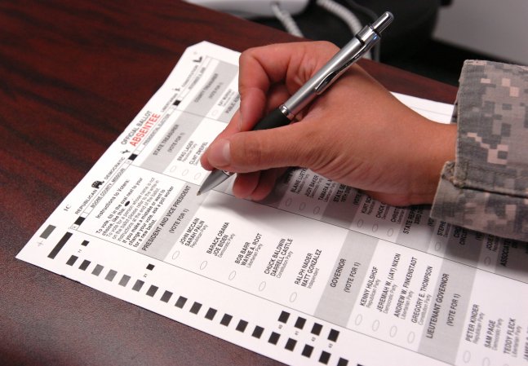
What distance is the pen clip from the camera at? Use a full sentence.
The camera is separated from the pen clip by 14.1 inches.
What's the depth to the pen at (x=312, y=86)? Use a full sentence.
By my estimate, the pen at (x=312, y=86) is 14.1 inches from the camera.
I need to know: is point (x=95, y=297) over 20 inches from the camera? Write 1 for yes and 0 for no.
0
What distance separates point (x=13, y=219) from the camera? Use a full sentence.
Point (x=13, y=219) has a depth from the camera of 14.7 inches.
Check whether the distance from the camera to point (x=179, y=176) is below 7.7 inches. Write 1 for yes and 0 for no.
0
What's the distance from my viewpoint to point (x=95, y=247)? Use a full sentence.
The depth of point (x=95, y=247) is 14.2 inches.
